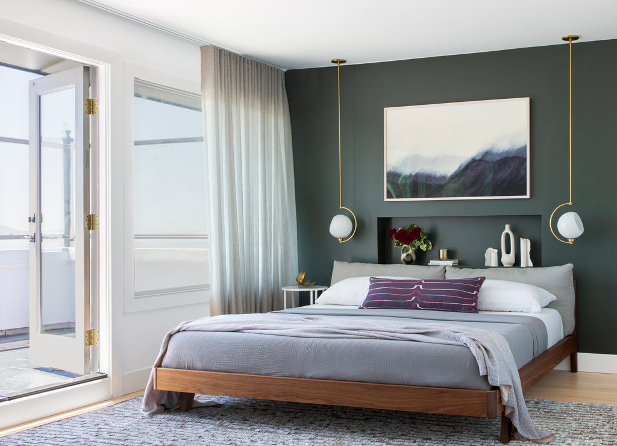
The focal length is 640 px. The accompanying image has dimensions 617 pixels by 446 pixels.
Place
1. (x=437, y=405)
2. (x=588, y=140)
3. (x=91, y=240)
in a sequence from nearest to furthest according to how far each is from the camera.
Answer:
(x=437, y=405) < (x=91, y=240) < (x=588, y=140)

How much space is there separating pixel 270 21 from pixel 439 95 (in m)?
1.71

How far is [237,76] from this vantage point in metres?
5.14

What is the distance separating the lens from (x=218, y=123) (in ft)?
16.1

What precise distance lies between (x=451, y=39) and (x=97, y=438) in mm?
3677

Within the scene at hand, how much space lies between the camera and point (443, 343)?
308 cm

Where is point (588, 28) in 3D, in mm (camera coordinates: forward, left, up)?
(4555, -2007, 1398)

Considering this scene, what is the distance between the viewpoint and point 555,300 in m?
4.72

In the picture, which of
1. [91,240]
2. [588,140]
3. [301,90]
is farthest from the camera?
[301,90]

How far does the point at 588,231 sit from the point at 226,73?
308cm

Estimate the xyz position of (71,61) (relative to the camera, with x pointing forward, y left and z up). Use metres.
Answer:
(4.46, 1.67, 1.14)

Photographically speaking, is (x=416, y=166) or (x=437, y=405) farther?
(x=416, y=166)

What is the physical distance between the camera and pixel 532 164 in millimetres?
5066

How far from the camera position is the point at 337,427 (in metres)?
3.39

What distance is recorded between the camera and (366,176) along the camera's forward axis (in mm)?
5617

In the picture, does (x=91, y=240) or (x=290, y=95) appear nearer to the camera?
(x=91, y=240)

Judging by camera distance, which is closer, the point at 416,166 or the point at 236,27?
the point at 236,27

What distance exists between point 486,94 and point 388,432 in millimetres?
3059

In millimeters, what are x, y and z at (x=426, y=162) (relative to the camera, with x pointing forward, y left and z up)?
(5379, -998, 513)

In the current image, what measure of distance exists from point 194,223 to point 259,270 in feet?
2.44

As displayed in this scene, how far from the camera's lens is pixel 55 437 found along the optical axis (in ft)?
10.7

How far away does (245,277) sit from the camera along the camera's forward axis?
5160mm

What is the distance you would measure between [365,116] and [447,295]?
1.94 metres
